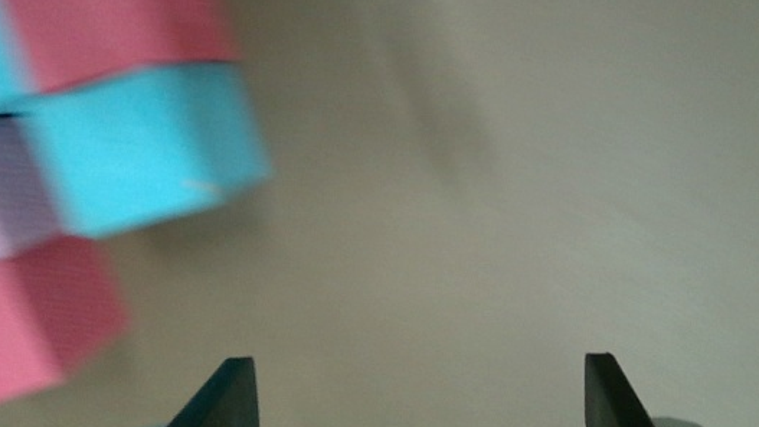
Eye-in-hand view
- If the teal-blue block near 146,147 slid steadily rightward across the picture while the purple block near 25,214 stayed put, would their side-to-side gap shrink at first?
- No.
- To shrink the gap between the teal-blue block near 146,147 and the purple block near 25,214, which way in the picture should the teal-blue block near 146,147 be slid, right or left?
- Left.
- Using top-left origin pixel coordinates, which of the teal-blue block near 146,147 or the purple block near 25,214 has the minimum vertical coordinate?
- The teal-blue block.
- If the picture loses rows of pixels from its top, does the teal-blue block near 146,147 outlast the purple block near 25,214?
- No.
